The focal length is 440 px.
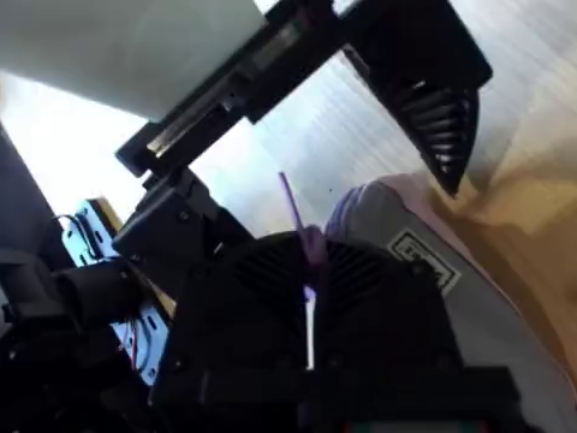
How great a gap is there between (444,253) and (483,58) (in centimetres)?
11.1

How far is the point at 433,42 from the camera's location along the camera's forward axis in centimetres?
17.1

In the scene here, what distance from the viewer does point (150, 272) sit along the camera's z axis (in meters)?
0.20

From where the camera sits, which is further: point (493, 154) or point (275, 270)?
point (493, 154)

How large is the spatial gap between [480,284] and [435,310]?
0.417 feet

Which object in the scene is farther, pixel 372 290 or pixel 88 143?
pixel 88 143

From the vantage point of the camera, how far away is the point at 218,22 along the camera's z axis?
14.4cm

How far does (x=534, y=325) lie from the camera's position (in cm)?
26.6

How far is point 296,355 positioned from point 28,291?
0.32 metres

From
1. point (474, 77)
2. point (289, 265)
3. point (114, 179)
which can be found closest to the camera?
point (289, 265)

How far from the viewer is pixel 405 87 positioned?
0.631ft

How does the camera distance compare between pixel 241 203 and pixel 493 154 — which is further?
pixel 241 203

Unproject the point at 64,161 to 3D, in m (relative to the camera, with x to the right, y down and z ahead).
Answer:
(-0.255, -0.062, 0.510)

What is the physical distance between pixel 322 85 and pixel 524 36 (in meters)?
0.14

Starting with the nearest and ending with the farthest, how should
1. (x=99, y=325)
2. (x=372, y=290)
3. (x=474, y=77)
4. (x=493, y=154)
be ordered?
(x=372, y=290)
(x=474, y=77)
(x=493, y=154)
(x=99, y=325)

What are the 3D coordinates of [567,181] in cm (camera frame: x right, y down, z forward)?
(16.4, -2.1, 25.1)

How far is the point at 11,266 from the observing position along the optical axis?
1.176 ft

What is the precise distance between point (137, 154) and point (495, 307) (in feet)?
0.64

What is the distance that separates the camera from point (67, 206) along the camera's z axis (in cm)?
51.4

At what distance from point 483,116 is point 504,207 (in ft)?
0.19

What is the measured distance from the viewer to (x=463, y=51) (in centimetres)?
17.5

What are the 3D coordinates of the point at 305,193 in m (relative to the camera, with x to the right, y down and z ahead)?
(0.014, -0.018, 0.345)

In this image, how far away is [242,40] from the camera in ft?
0.50
